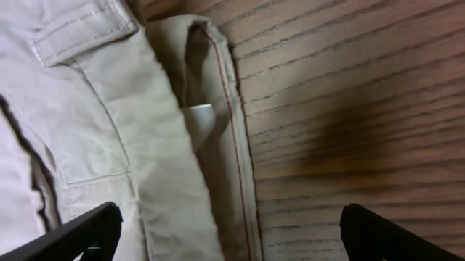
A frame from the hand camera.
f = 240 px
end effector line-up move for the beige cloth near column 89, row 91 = Left by 6.3 cm and up by 4.3 cm.
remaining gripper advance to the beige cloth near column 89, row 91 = 3.1 cm.
